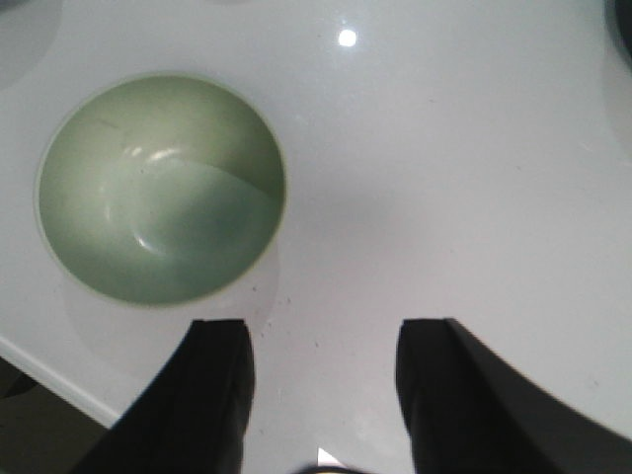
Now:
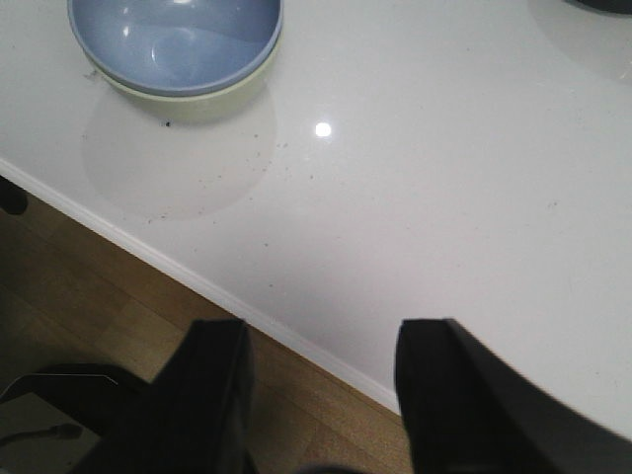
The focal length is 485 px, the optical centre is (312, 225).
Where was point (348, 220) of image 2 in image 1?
[355, 407]
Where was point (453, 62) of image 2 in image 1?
[491, 190]
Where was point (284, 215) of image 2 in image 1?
[284, 401]
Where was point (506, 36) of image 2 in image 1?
[558, 150]
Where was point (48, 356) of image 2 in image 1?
hidden
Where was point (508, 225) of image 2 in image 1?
hidden
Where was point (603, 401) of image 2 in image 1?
out of view
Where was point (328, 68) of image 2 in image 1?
[340, 200]
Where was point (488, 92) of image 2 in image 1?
[529, 233]
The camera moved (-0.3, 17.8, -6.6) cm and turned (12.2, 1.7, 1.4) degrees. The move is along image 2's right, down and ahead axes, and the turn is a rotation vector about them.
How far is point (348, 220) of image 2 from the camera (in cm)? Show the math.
Match in image 1: (355, 407)
Lens distortion: small
Without the rotation = (355, 407) rotated by (-12.2, -1.7, -1.4) degrees = (351, 535)
Parallax in y = 535 - 220 = 315 px
Pixels from centre = 535 - 225 = 310 px
Depth = (focal length · move down - pixels from centre · move ahead) / parallax = (485 · 17.8 - 310 · (-6.6)) / 315 = (8633 - (-2046)) / 315 = 10679 / 315 = 33.9 cm
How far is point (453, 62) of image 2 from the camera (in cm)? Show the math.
Match in image 1: (491, 190)
Lens distortion: small
Without the rotation = (491, 190) rotated by (-12.2, -1.7, -1.4) degrees = (476, 289)
Parallax in y = 289 - 62 = 227 px
Pixels from centre = 289 - 225 = 64 px
Depth = (focal length · move down - pixels from centre · move ahead) / parallax = (485 · 17.8 - 64 · (-6.6)) / 227 = (8633 - (-422.4)) / 227 = 9055.4 / 227 = 39.9 cm
